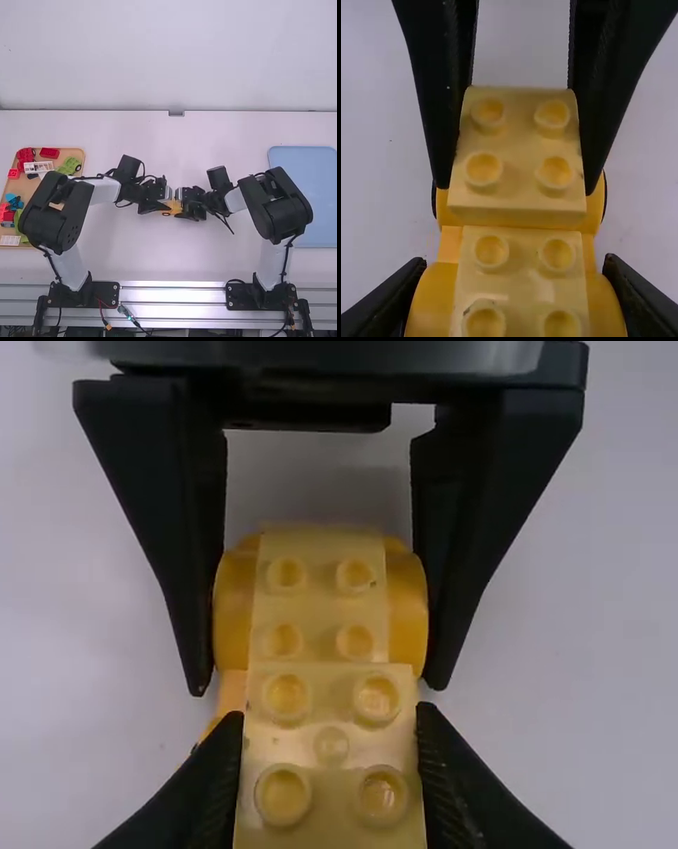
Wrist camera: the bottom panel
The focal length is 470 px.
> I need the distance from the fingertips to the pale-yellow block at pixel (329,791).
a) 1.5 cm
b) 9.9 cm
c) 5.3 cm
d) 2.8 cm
a
